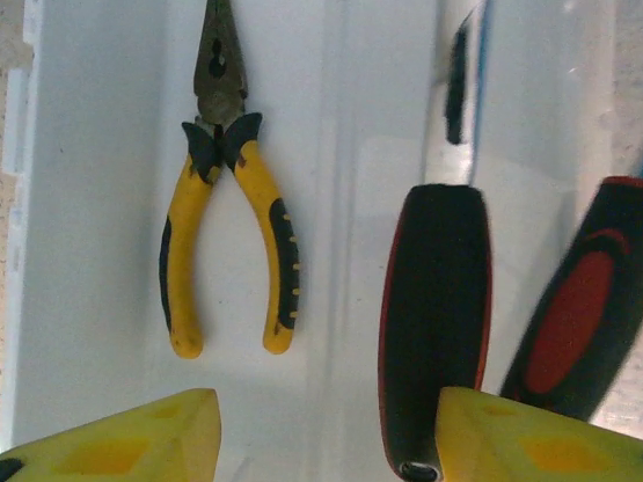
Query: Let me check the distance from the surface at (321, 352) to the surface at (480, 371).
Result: Around 0.099m.
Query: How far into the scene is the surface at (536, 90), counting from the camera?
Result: Around 0.180m.
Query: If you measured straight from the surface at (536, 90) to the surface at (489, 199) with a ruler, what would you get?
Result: Around 0.047m.
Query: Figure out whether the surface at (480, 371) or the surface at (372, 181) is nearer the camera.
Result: The surface at (480, 371).
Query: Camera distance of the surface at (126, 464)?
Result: Around 0.069m.
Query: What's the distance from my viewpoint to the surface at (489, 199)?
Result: Around 0.180m.
